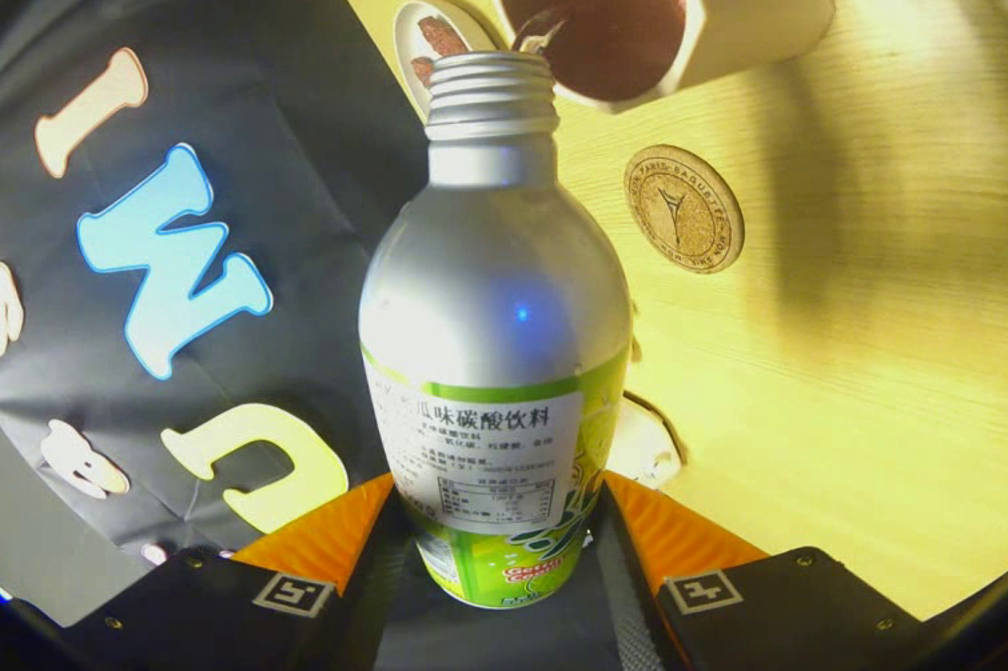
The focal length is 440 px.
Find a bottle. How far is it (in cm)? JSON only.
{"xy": [497, 342], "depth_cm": 7.6}
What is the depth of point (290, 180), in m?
0.59
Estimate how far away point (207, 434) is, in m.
0.61
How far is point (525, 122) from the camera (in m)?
0.08
